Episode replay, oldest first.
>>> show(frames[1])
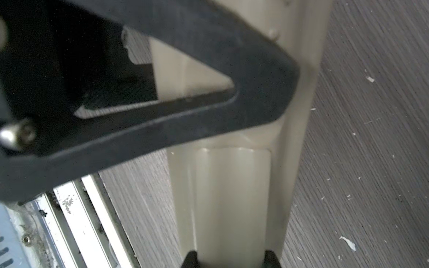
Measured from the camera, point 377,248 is 20.6 centimeters away.
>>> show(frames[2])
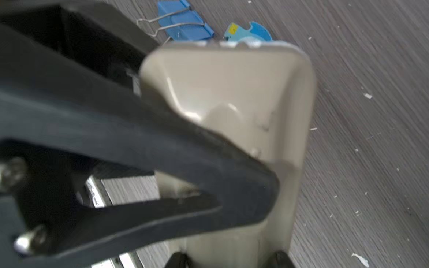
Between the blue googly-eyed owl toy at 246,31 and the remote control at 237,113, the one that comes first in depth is the remote control.
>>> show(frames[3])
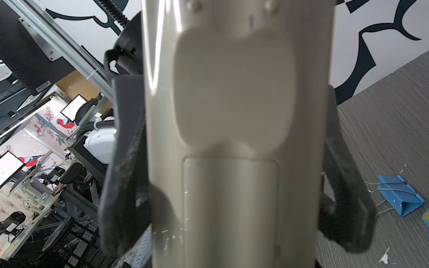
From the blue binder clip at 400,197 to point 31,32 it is 85.1 centimeters.
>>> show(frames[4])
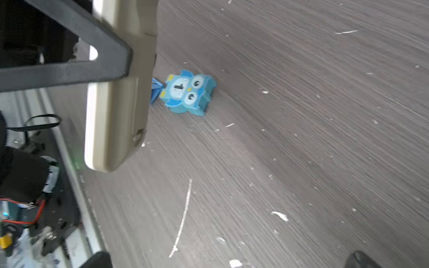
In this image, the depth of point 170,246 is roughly 27.4 centimeters.
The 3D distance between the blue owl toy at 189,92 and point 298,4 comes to 18.8 centimeters.
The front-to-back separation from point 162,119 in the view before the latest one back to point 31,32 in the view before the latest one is 59.0 centimeters.
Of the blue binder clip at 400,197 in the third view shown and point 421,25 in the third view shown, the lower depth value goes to the blue binder clip at 400,197 in the third view shown.
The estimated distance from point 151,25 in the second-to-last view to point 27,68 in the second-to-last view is 74.3 centimeters.
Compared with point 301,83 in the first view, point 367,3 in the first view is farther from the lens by 13.9 centimeters.
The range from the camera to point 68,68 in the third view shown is 72.7 centimeters.
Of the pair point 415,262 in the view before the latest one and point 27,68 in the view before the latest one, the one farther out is point 27,68 in the view before the latest one.
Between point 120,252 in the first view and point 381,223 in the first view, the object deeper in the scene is point 120,252 in the first view.
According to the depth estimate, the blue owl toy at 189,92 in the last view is 32.2 centimeters from the camera.
